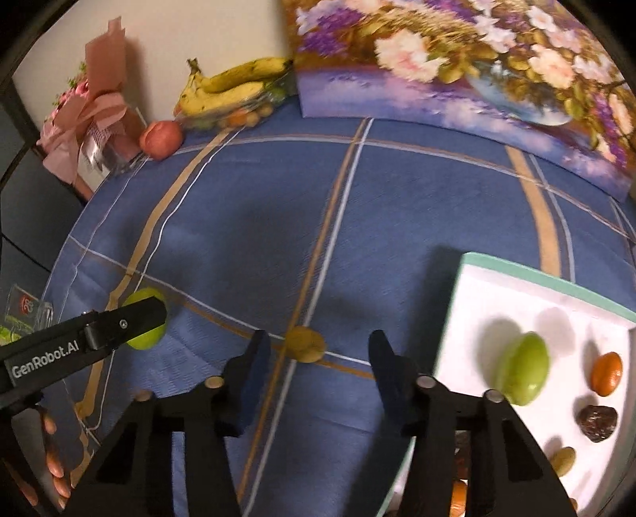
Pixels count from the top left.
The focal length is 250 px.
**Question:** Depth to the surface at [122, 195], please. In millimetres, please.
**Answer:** ~334 mm

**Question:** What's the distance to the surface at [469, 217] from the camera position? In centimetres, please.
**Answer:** ~18.0 cm

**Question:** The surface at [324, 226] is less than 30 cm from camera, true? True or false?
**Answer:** true

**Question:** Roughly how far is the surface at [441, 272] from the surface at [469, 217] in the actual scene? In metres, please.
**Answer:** ~0.064 m

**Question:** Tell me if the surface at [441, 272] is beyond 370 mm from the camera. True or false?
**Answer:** false

